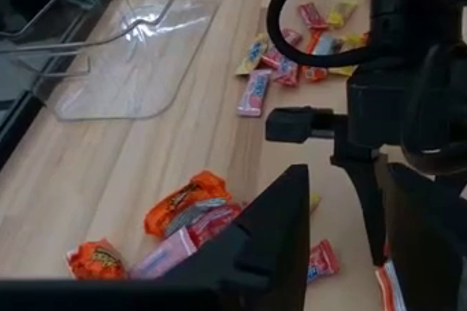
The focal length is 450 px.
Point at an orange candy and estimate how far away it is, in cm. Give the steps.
Location: (207, 187)
Opposite edges: (144, 224), (223, 181)
Apparent span = √((223 − 144)² + (224 − 181)²) = 90 px
Actual span ≈ 6.9 cm
Depth = focal length × actual span / apparent span = 450 × 6.9 / 90 = 34.5 cm
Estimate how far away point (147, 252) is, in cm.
34.5
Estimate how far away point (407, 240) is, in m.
0.086
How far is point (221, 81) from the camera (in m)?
0.482
